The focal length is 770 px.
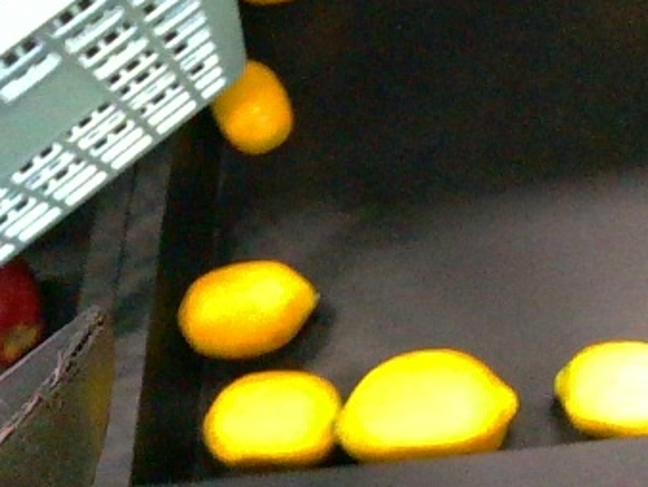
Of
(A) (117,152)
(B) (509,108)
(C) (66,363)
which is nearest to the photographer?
(C) (66,363)

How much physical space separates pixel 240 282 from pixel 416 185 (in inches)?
5.47

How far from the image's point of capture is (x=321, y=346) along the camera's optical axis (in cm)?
47.9

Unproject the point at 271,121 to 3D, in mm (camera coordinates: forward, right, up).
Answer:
(548, -37, 88)

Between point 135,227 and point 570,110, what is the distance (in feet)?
0.99

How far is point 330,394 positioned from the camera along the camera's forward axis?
444 millimetres

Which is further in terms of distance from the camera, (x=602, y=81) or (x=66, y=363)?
(x=602, y=81)

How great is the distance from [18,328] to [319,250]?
210 millimetres

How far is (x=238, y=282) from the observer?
0.47m

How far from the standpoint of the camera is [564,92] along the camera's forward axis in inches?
20.23

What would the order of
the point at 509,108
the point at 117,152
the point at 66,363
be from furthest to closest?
the point at 509,108 > the point at 117,152 > the point at 66,363

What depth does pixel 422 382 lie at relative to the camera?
407 mm

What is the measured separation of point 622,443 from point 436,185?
0.720 feet

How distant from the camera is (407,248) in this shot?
49.7 centimetres

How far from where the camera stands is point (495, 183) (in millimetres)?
500

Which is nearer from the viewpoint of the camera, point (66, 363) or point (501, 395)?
point (66, 363)

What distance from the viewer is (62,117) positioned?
0.31 metres

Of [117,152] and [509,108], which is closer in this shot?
[117,152]

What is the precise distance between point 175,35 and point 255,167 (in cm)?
25.7

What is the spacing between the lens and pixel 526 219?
1.570 feet

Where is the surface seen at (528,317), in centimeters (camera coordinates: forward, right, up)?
(44.5, 11.9, -4.3)

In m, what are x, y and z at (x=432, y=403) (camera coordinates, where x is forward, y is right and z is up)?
(0.399, 0.056, -0.082)

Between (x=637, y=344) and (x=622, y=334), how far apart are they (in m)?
0.03
